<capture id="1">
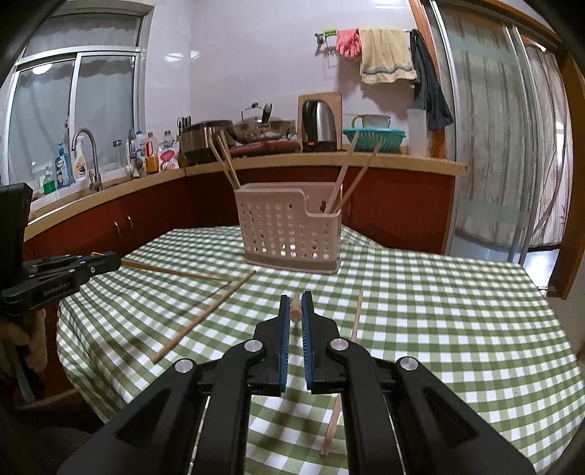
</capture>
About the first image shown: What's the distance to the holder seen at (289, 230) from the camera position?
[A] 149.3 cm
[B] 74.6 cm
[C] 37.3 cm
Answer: [C] 37.3 cm
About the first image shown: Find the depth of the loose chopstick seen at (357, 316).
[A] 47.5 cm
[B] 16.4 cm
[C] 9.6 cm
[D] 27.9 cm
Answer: [D] 27.9 cm
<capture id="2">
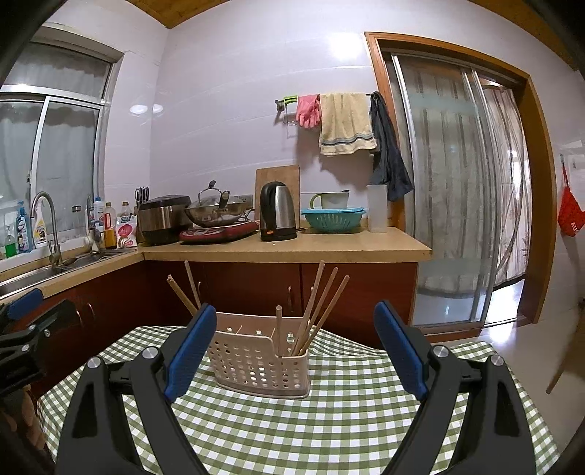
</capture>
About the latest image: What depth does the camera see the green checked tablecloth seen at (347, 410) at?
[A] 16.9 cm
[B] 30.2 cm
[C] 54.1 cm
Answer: [B] 30.2 cm
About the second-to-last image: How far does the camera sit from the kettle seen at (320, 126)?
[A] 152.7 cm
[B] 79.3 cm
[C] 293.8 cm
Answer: [B] 79.3 cm
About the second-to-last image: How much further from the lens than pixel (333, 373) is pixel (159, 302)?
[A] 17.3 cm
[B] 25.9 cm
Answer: [B] 25.9 cm
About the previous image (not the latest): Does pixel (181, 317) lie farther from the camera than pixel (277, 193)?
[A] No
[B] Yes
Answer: [A] No
